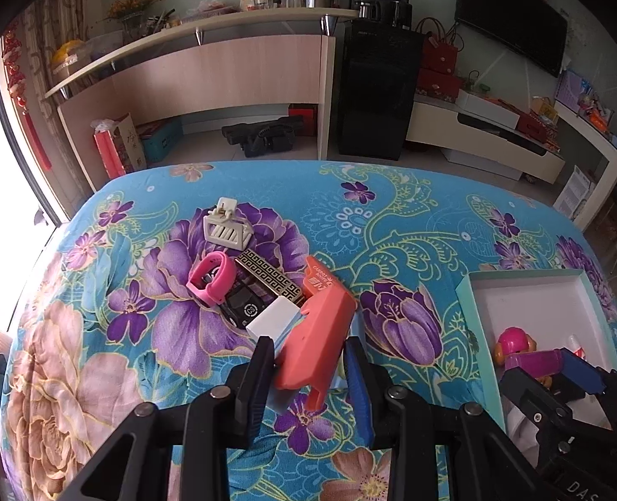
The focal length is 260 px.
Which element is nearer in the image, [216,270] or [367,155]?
[216,270]

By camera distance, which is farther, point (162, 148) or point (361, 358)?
point (162, 148)

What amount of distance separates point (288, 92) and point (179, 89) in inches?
24.02

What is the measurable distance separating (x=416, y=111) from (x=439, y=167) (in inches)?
14.71

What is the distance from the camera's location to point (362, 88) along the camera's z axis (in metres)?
1.005

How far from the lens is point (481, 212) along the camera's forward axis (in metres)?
0.337

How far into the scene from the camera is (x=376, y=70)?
3.032ft

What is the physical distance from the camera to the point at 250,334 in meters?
0.201

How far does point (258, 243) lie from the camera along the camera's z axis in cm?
29.1

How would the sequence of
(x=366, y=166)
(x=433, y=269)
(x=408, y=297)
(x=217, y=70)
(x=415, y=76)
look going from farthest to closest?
(x=217, y=70) → (x=415, y=76) → (x=366, y=166) → (x=433, y=269) → (x=408, y=297)

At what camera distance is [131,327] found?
0.209 meters

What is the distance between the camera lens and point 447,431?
0.056 m

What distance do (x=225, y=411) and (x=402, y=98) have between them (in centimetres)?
131.9

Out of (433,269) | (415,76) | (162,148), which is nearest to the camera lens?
(433,269)

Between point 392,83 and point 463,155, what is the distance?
2.193 feet

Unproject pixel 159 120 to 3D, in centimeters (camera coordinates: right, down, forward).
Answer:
(-90.7, -82.7, 125.5)

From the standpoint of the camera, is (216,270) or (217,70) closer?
(216,270)

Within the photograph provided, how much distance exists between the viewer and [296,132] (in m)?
1.290

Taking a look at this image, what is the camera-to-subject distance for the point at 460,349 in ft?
0.678

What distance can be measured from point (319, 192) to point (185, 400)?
0.939 ft

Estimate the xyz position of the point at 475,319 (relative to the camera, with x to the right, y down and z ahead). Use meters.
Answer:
(0.161, 0.062, 0.203)

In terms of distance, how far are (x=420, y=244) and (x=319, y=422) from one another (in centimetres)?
22.5

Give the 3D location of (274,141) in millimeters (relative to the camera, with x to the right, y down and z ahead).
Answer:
(-162, -540, 1180)
